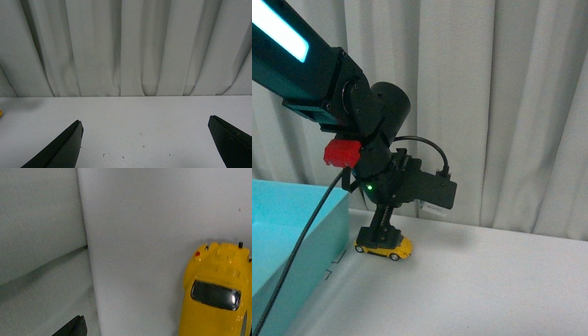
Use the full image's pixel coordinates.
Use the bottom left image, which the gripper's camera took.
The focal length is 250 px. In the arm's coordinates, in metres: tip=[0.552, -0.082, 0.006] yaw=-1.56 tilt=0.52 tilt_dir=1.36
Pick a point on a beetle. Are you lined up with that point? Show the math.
Beetle: at (218, 321)
Where the gripper would land: (215, 278)
Error right in the picture ≈ 0.007 m
Error up in the picture ≈ -0.019 m
Picture right, in the arm's axes = (cos(yaw), sin(yaw)) = (cos(-1.56), sin(-1.56)) = (0.011, -1.000)
Picture up, in the arm's axes = (-sin(yaw), cos(yaw)) = (1.000, 0.011)
Move = error right × picture right + error up × picture up = 0.007 × (0.011, -1.000) + (-0.019) × (1.000, 0.011) = (-0.019, -0.007) m
Goal = tip + move = (0.552, -0.082) + (-0.019, -0.007) = (0.533, -0.089) m
Length of the move = √((-0.019)² + (-0.007)²) = 0.02025 m
Lined up (within 0.02 m)? 0.02025 ≥ 0.02, so no
